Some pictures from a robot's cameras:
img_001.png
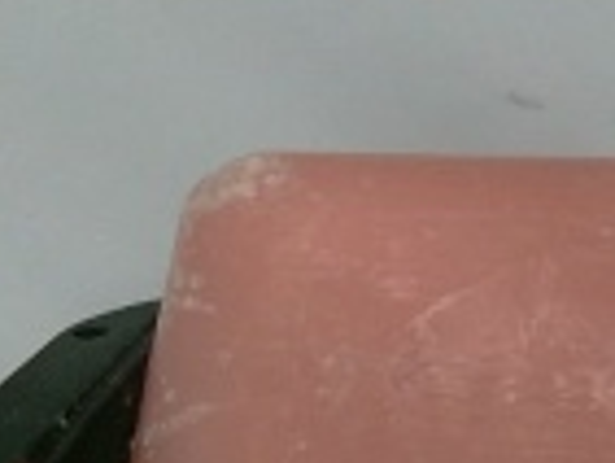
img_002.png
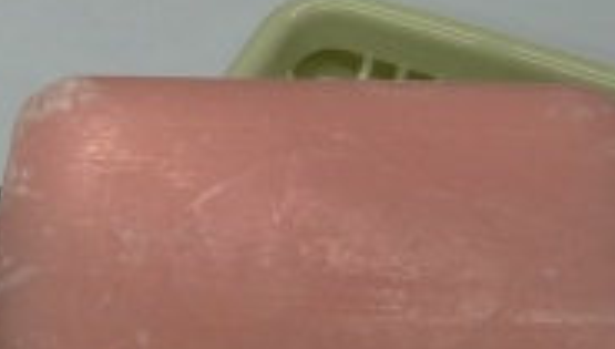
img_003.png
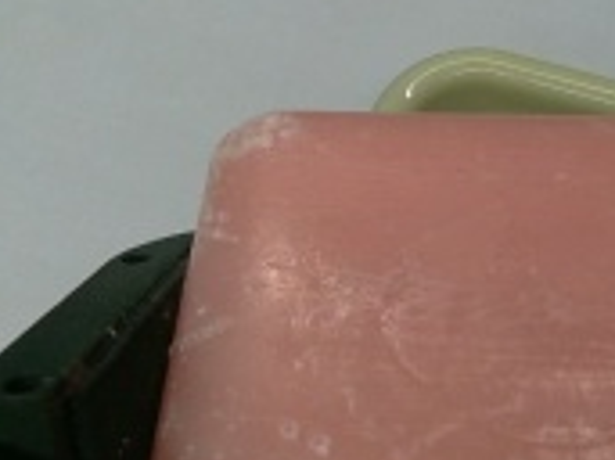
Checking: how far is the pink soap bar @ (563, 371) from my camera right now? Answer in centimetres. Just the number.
6.6
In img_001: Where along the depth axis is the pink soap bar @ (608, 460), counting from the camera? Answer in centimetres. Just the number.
6.5
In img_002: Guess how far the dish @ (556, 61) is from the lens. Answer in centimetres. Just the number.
17.8
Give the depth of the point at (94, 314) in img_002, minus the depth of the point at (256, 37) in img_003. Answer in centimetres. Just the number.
-14.5
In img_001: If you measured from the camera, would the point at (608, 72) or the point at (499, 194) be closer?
point at (499, 194)
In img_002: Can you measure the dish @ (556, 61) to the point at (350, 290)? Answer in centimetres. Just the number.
12.6
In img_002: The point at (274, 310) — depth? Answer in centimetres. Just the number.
7.0
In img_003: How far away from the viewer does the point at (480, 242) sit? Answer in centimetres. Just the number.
7.5
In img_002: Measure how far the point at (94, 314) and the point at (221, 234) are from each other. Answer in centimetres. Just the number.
1.5
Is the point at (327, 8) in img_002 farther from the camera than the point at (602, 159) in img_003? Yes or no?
yes
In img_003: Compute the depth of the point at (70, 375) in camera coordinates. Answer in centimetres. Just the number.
7.0
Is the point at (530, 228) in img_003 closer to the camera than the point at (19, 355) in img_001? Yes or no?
yes
